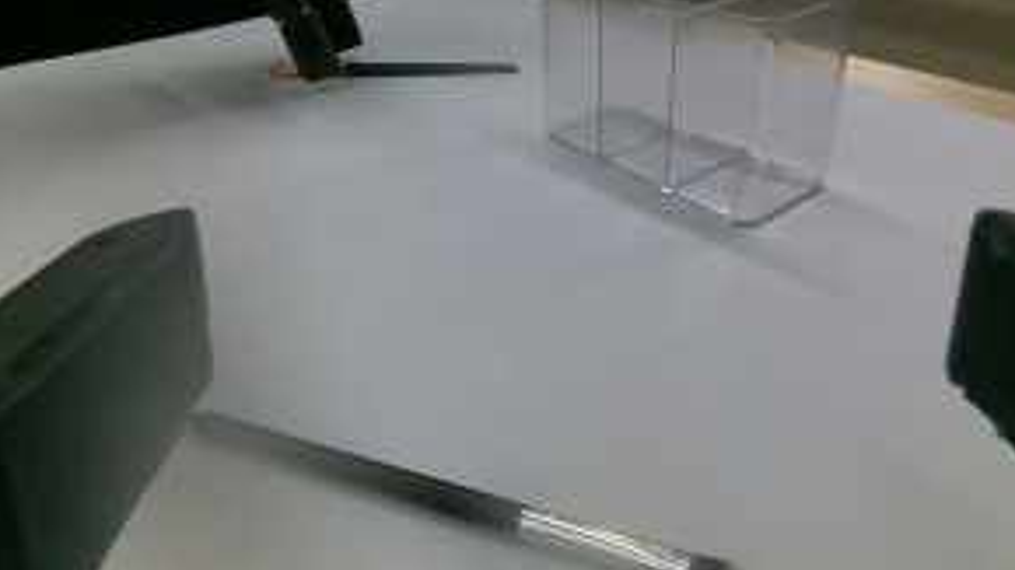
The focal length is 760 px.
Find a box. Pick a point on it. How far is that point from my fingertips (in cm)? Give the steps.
Where the fingertips would meet: pixel (566, 229), depth ≈ 11.2 cm
Box: pixel (694, 15), depth ≈ 28.7 cm
Forward = object depth − fingertip depth = 28.7 − 11.2 = 17.5 cm
Right of the fingertips ≈ 6.2 cm
Down from the fingertips ≈ -7.0 cm
Total distance = √(forward² + right² + down²) = √(17.5² + 6.2² + (-7.0)²) = 19.8 cm
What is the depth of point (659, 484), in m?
0.20
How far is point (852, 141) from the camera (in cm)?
36.8
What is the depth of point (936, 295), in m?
0.26
